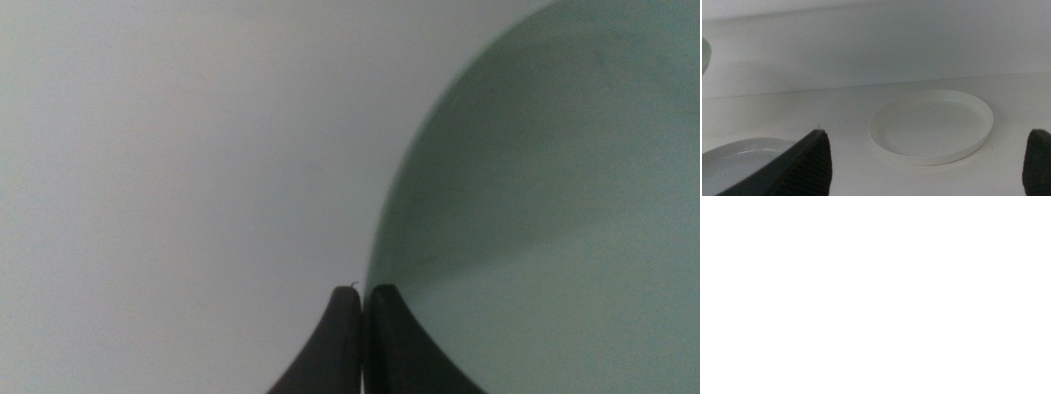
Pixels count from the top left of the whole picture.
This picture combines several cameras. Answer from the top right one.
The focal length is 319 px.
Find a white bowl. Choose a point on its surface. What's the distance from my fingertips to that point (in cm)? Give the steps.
Where the fingertips would meet: at (925, 156), depth: about 11.9 cm
White bowl: at (932, 127), depth: about 47.8 cm
Ahead = object depth - fingertip depth = 47.8 - 11.9 = 35.9 cm
Right of the fingertips: about 3.1 cm
Down from the fingertips: about 5.3 cm
Straight-line distance = sqrt(ahead^2 + right^2 + down^2) = sqrt(35.9^2 + 3.1^2 + 5.3^2) = 36.4 cm
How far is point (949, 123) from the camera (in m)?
0.48
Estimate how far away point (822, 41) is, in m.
0.63
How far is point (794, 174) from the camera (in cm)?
8.7
